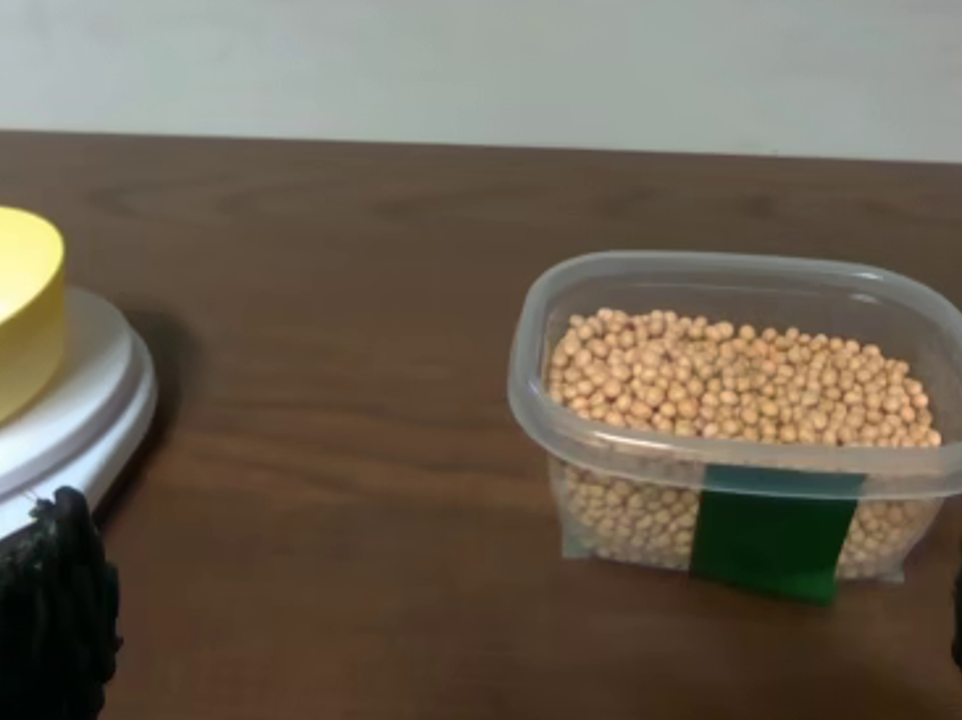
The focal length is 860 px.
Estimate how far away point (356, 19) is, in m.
0.577
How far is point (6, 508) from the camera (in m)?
0.295
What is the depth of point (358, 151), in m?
0.627
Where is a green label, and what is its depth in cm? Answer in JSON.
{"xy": [768, 534], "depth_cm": 27.0}
